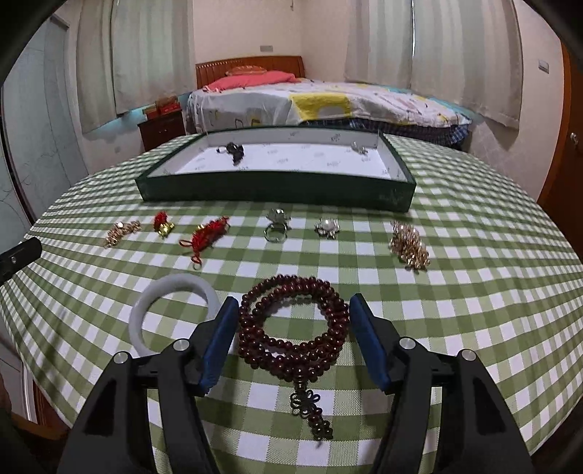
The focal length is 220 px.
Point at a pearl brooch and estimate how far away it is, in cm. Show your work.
Location: (327, 228)
Edges: (315, 226), (339, 230)
Apparent size = sqrt((339 - 315)^2 + (230 - 226)^2) = 24 px
True size ≈ 2.1 cm
Distance = focal length * true size / apparent size = 220 * 2.1 / 24 = 19.2 cm
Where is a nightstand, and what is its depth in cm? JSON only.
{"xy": [162, 126], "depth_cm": 164.1}
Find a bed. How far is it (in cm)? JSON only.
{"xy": [321, 102], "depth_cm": 57.1}
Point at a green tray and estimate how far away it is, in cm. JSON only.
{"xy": [277, 188], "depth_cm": 21.2}
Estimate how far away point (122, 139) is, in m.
1.69
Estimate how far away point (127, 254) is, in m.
0.18
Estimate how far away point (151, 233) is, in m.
0.20
